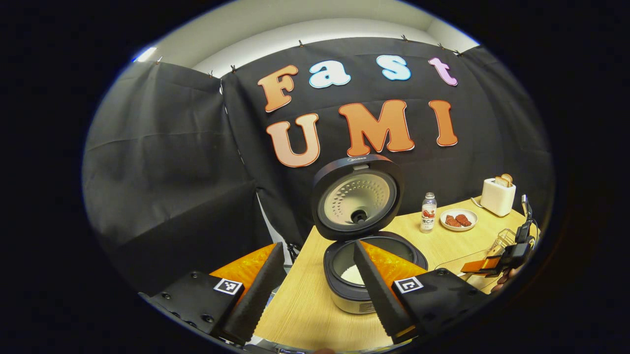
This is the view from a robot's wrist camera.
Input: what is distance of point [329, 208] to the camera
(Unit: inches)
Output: About 14.8in from the camera.
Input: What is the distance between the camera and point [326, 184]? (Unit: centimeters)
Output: It's roughly 32.4cm from the lens.
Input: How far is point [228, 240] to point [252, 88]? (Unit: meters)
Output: The distance is about 1.088m.
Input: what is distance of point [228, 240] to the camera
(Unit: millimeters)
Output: Roughly 705mm.
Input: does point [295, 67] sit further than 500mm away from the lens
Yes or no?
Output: Yes.
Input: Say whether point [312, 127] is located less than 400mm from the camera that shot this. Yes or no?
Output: No.
